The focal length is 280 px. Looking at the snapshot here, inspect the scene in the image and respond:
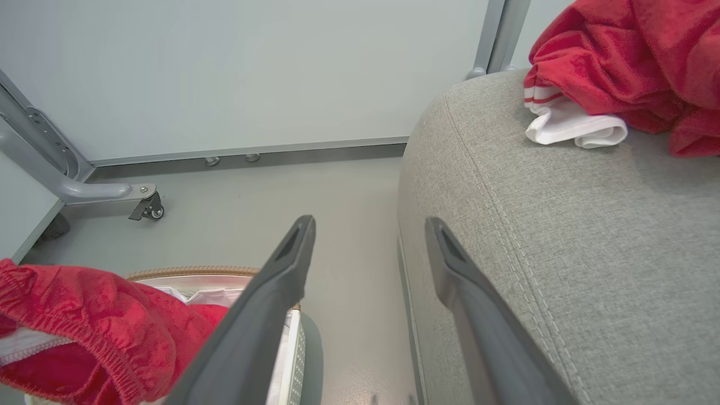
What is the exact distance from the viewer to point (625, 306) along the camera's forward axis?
5.44 inches

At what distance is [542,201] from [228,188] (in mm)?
703

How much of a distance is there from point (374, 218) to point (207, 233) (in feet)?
1.252

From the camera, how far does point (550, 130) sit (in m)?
0.215

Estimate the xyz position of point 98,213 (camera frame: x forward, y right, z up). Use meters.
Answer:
(0.675, -0.663, -0.029)

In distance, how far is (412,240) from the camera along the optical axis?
1.098 ft

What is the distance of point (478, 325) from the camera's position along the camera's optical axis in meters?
0.065

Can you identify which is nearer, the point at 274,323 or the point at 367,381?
the point at 274,323

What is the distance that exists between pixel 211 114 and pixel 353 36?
35.9cm

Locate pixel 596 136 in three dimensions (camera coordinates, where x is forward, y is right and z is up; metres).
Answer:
(0.197, 0.175, 0.048)

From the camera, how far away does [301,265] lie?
0.090m

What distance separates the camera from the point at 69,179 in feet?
1.925

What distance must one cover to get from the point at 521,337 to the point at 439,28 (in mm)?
595

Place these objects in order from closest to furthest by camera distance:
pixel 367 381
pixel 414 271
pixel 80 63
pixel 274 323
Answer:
pixel 274 323 → pixel 414 271 → pixel 367 381 → pixel 80 63

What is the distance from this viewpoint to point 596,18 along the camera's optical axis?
0.603 ft

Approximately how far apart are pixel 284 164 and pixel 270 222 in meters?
0.199

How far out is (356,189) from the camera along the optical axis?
2.246ft

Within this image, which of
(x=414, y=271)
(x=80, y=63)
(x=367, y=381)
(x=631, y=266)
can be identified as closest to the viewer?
(x=631, y=266)

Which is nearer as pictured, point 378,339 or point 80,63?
point 378,339

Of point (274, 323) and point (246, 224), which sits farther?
point (246, 224)

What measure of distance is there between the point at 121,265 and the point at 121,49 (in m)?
0.440

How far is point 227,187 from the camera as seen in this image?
716 millimetres

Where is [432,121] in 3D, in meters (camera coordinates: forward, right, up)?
(0.322, 0.086, 0.094)
